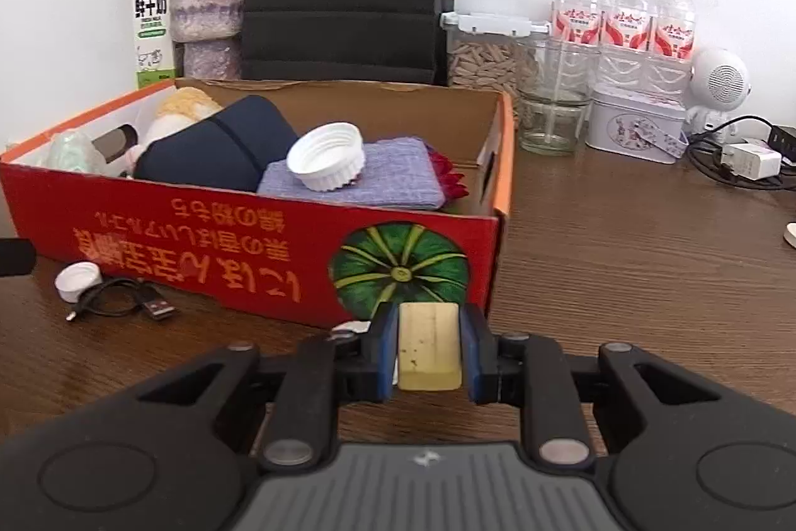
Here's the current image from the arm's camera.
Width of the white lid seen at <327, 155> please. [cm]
Approx. 4.1 cm.

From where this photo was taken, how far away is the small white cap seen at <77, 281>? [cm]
Approx. 21.1 cm.

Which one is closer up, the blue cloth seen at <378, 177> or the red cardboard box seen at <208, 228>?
The red cardboard box.

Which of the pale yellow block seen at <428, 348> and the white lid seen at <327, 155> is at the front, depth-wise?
The pale yellow block.

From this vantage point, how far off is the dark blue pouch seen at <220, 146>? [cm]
Approx. 25.9 cm.

